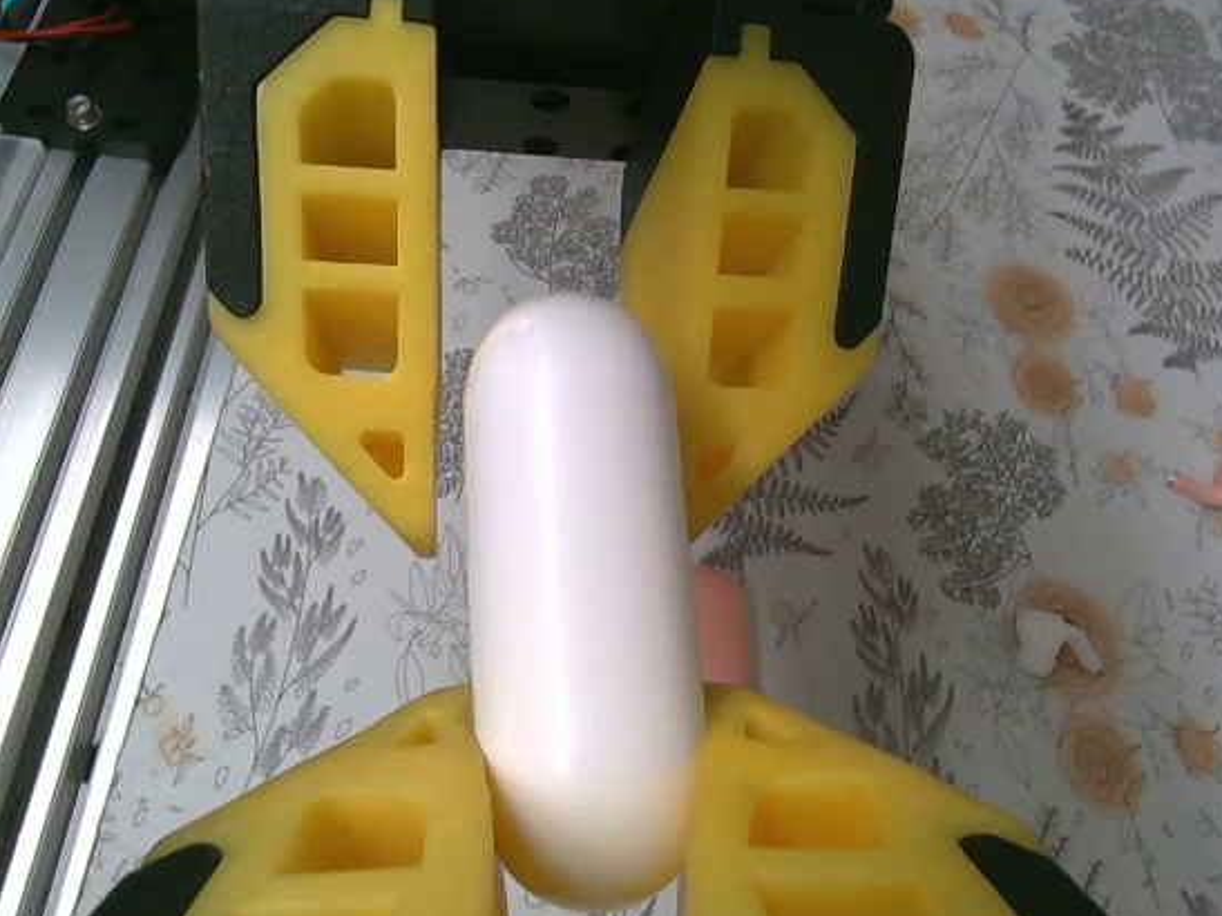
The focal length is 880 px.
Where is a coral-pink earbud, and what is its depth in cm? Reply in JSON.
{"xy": [1218, 488], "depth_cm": 33.7}
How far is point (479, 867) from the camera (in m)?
0.06
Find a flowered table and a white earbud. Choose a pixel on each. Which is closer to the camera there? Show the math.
Flowered table: at (928, 164), depth ≈ 40.9 cm
White earbud: at (1051, 640), depth ≈ 29.4 cm
Comparison: 29.4 < 40.9
Answer: white earbud
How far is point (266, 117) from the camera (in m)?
0.10
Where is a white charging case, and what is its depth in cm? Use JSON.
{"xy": [581, 544], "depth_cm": 7.7}
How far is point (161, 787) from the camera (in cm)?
25.4
